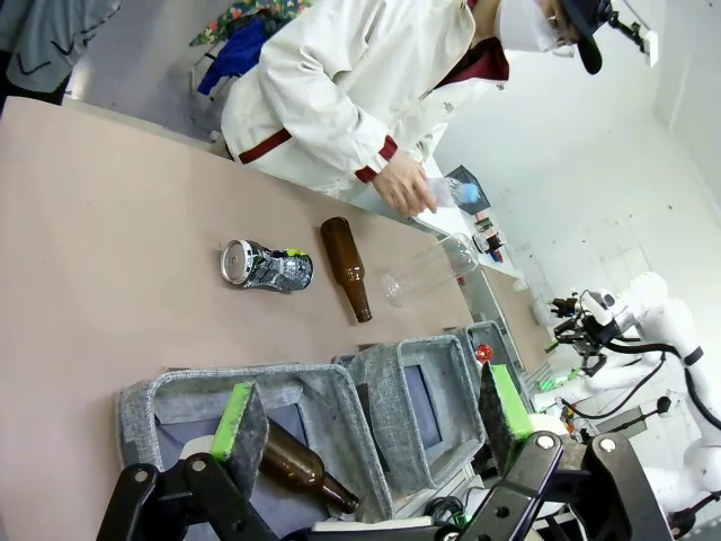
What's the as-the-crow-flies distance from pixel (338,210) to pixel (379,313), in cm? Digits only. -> 23.4
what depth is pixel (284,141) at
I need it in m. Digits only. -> 0.705
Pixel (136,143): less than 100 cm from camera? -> Yes
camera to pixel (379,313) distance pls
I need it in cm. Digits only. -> 78.4
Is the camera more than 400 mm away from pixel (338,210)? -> Yes
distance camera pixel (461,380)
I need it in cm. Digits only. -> 76.9
